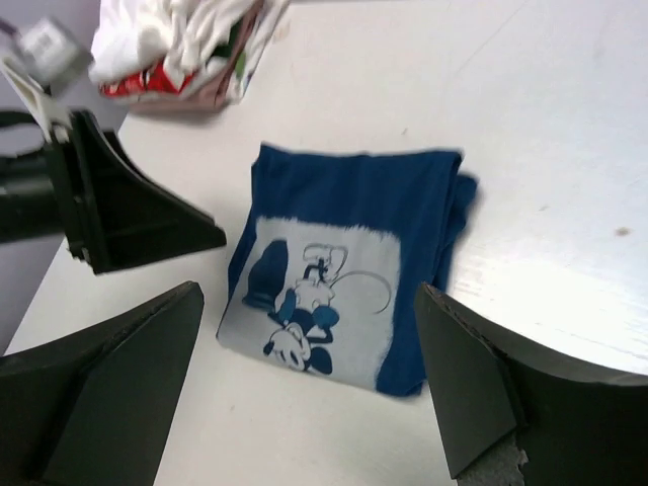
Prompt: Looking at this photo, is point [33, 216] farther from the camera than point [370, 339]?
Response: No

Prompt: Point [252, 106] to point [33, 216], how far in centimeters?
Response: 32.5

Prompt: Can you tell how much farther the camera is from point [252, 106] than from point [96, 448] in centimeters?
Response: 43.9

Prompt: Camera-to-point [591, 87] range in centimeters?
Response: 32.8

Prompt: Camera-to-point [437, 158] range in centimeters?
Response: 33.3

Prompt: What's the depth to point [197, 415] in centimeters?
Response: 41.6

